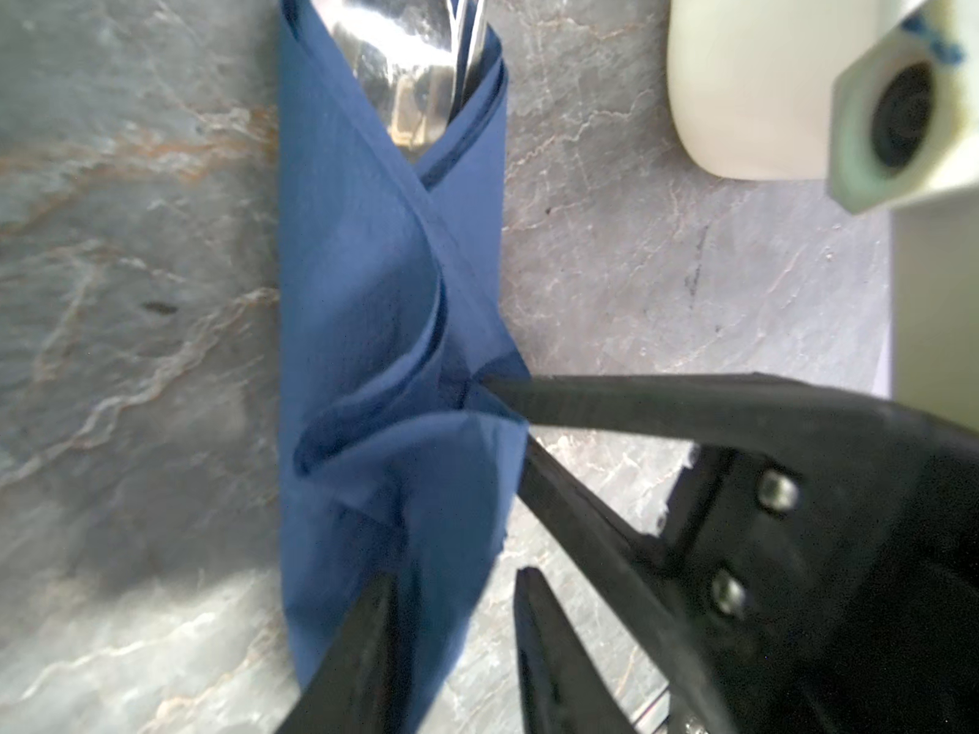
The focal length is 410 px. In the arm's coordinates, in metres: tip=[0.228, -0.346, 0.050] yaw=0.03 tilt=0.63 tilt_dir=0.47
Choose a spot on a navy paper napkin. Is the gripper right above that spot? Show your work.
Navy paper napkin: pixel (401, 225)
Going straight down, the gripper lands at: (377, 520)
Offset right in the picture: about 0.002 m
Offset up in the picture: about 0.078 m
Picture right, in the arm's axes = (cos(yaw), sin(yaw)) = (cos(0.03), sin(0.03)) = (1.000, 0.030)
Picture up, in the arm's axes = (-sin(yaw), cos(yaw)) = (-0.030, 1.000)
Move = offset right * picture right + offset up * picture up = 0.002 * (1.000, 0.030) + 0.078 * (-0.030, 1.000) = (0.000, 0.078) m
Goal = tip + move = (0.228, -0.346) + (0.000, 0.078) = (0.228, -0.268) m
Length of the move = sqrt(0.000^2 + 0.078^2) = 0.078 m
Lined up (within 0.02 m)? 0.078 >= 0.02, so no
